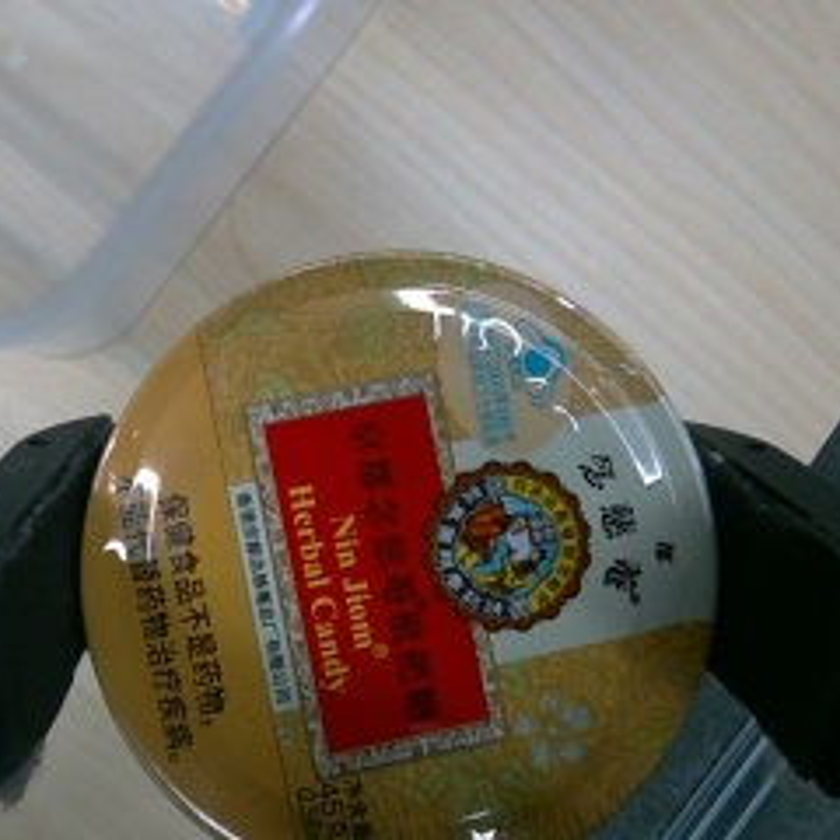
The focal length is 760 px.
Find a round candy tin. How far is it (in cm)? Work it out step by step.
Location: (400, 533)
Endpoints: (85, 547), (712, 547)
Apparent size = 712 - 85 = 627 px
Actual size ≈ 6.0 cm
Distance = focal length × actual size / apparent size = 760 × 6.0 / 627 = 7.3 cm
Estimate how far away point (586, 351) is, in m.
0.07
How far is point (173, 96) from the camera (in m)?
0.23
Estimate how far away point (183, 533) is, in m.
0.07
